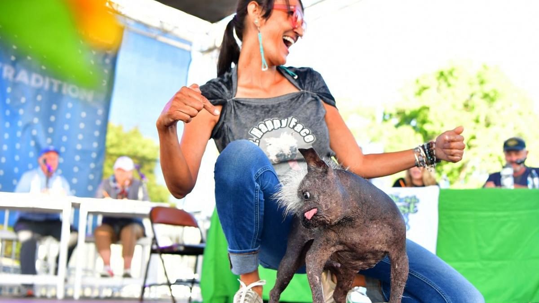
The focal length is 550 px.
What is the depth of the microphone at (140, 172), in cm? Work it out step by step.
Edges: (135, 163), (145, 182)
Real size across the view ≈ 28.9 cm
Size in the image = √((145 − 135)² + (182 − 163)²) = 21 px
Depth = focal length × real size / size in the image = 550 × 28.9 / 21 = 756.9 cm
